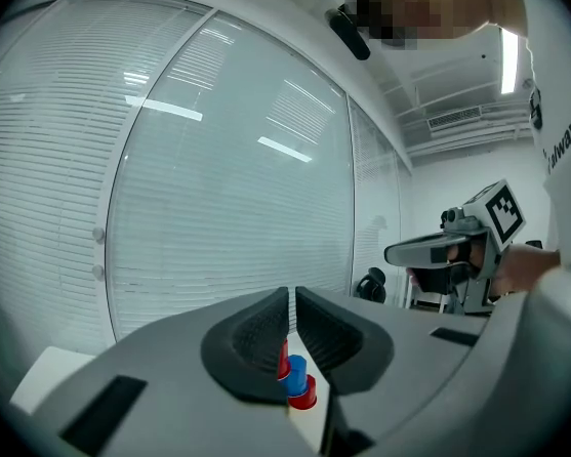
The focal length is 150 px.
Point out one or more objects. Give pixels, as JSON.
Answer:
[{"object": "cups", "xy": [295, 384]}]

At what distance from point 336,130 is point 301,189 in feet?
1.74

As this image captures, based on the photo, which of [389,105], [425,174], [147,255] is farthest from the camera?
[425,174]

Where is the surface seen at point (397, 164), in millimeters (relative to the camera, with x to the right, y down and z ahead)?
(1430, -794, 1605)

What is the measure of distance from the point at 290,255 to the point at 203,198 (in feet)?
1.28

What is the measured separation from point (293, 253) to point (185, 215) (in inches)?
16.71

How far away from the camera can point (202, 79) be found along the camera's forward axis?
37.5 centimetres

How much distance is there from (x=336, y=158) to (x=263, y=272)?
0.73 metres

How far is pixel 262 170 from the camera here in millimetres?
545

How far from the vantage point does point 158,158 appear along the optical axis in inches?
13.37

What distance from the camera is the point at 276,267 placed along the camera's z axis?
0.59 metres

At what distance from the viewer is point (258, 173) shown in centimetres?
53.5

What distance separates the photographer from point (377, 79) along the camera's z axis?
57.71 inches

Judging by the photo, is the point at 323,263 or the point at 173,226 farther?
the point at 323,263

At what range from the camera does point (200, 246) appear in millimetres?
427

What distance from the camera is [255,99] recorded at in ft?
1.67

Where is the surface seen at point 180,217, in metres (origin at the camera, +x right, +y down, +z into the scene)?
(-0.296, -0.026, 0.391)

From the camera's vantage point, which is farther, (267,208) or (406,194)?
(406,194)
